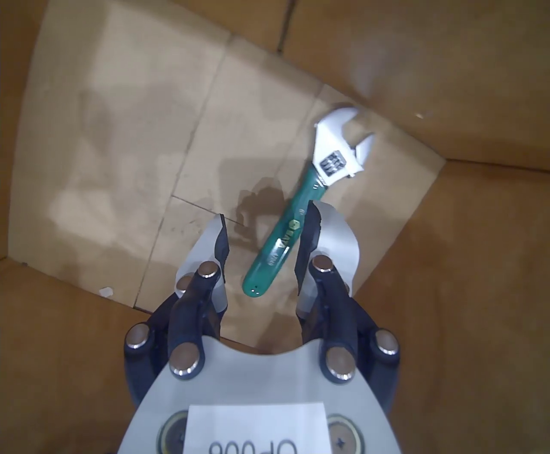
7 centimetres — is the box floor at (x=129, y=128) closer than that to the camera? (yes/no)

no

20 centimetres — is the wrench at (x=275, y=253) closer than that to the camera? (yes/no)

yes

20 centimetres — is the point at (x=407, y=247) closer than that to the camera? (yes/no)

yes

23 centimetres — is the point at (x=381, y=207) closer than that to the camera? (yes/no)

yes

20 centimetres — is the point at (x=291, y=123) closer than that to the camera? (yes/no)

yes

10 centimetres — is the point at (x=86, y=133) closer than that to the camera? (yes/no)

no

